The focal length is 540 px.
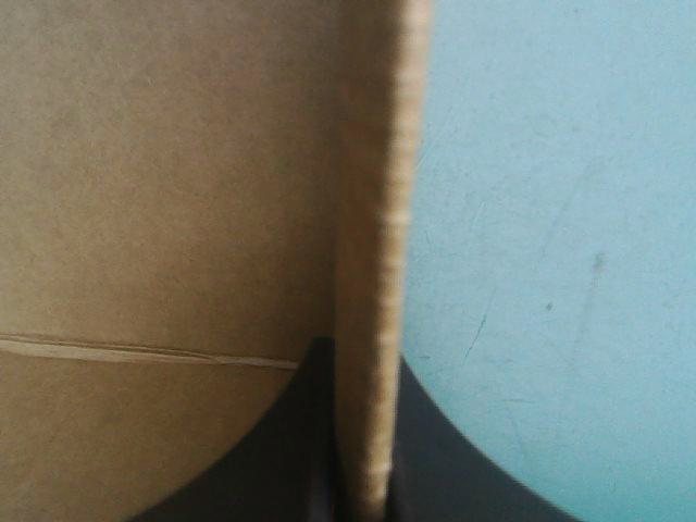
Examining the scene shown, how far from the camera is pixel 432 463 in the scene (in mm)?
73

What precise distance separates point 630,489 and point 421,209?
0.189 meters

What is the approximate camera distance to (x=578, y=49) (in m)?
0.305

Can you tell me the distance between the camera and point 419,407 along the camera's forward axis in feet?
0.296

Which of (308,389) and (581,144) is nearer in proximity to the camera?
(308,389)

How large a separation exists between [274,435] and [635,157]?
29.1 cm

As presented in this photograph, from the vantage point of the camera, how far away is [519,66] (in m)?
0.303

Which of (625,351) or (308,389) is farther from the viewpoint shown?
(625,351)

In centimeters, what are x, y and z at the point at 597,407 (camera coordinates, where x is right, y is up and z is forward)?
(13.6, -9.3, 29.4)

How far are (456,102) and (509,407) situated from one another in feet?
0.555

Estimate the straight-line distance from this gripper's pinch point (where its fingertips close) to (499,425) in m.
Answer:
0.200

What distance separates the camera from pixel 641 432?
0.965 ft

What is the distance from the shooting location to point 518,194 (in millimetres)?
299

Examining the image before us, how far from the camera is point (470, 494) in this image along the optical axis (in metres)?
0.065

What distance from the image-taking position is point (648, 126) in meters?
0.304

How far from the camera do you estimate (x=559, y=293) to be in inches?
11.67

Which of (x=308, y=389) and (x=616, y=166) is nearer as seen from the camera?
(x=308, y=389)

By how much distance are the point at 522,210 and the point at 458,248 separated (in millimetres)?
42

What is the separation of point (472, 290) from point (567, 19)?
16.3 centimetres

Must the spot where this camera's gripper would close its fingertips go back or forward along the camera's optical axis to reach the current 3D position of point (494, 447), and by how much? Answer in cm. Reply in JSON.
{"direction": "forward", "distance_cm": 16.8}

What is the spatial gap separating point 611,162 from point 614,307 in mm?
80

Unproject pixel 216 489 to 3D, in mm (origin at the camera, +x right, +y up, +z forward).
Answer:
(-16, -31, 65)

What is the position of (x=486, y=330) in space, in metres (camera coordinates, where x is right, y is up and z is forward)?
(0.076, -0.051, 0.294)

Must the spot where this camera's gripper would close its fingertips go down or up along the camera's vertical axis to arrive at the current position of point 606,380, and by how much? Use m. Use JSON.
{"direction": "down", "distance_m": 0.046}

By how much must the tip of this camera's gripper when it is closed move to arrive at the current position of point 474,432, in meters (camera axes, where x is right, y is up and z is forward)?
(0.067, -0.074, 0.168)
